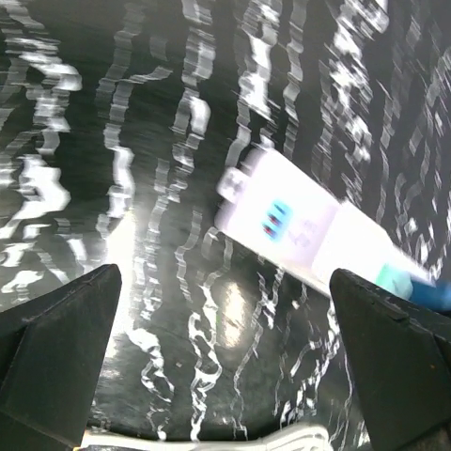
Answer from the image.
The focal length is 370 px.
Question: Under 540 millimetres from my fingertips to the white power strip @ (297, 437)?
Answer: Yes

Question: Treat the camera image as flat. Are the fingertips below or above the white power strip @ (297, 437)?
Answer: Above

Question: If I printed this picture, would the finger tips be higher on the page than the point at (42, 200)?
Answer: No

